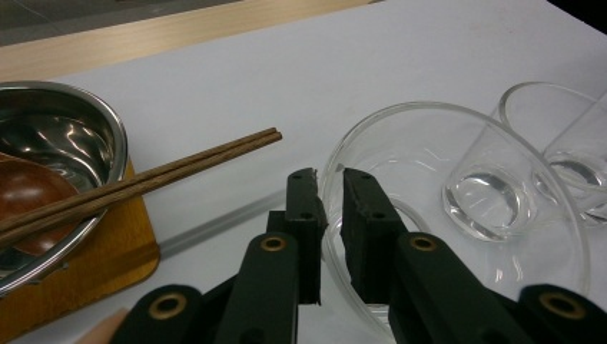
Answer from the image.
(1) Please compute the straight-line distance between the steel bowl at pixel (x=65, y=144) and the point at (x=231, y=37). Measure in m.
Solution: 0.183
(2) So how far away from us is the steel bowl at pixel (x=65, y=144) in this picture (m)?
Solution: 0.200
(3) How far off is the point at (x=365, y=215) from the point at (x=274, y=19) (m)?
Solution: 0.359
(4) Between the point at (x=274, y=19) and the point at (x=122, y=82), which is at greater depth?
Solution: point at (x=274, y=19)
